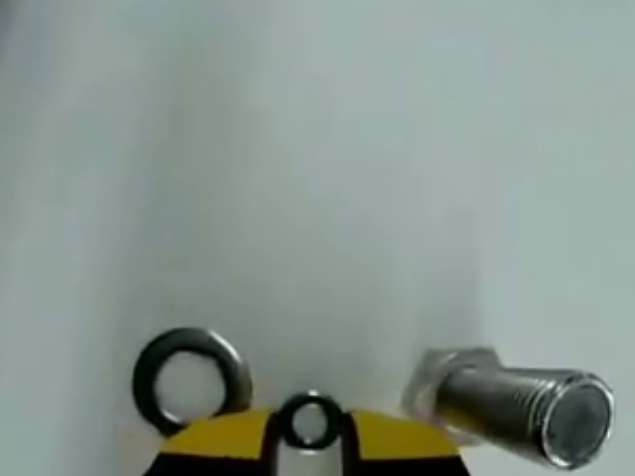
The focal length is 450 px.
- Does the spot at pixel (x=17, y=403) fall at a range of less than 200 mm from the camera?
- yes
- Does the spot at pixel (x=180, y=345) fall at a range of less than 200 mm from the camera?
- yes
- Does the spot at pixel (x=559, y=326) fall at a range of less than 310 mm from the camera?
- yes
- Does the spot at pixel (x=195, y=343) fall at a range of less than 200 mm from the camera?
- yes
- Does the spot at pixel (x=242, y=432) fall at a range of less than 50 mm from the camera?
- no
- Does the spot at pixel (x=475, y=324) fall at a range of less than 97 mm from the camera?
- no
